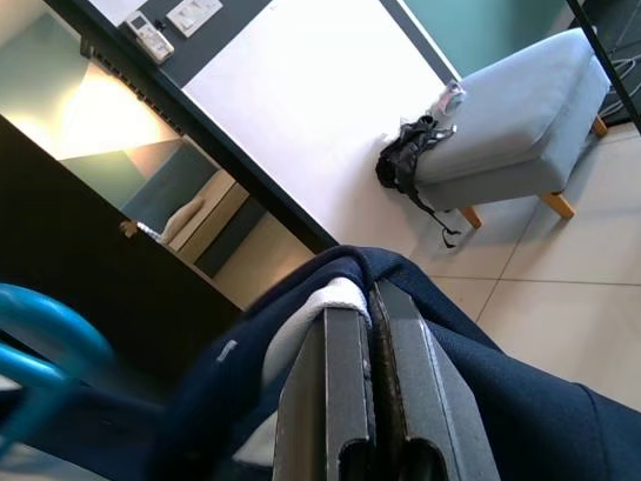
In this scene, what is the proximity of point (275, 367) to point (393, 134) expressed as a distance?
143.6 cm

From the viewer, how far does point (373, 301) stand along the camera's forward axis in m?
0.10

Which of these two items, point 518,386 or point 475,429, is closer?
point 475,429

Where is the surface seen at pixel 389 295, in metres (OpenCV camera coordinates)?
(0.014, 0.011, 0.096)

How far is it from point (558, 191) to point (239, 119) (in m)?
0.83

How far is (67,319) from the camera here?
167mm

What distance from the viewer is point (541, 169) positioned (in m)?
1.11

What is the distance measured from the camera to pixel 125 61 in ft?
3.75

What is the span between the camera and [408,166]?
132.7 centimetres

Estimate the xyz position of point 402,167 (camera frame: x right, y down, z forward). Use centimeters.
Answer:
(23.1, -20.5, 133.1)

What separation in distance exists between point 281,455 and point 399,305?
37 millimetres

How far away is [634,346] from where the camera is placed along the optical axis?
35.26 inches

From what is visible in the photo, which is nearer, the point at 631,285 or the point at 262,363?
the point at 262,363

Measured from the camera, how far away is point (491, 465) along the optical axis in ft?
0.21

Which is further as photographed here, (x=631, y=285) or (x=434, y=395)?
(x=631, y=285)

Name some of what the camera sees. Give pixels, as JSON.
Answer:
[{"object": "grey ottoman", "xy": [525, 119]}]

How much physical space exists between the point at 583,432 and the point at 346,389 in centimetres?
5.5

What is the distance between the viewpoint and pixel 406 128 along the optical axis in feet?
4.54
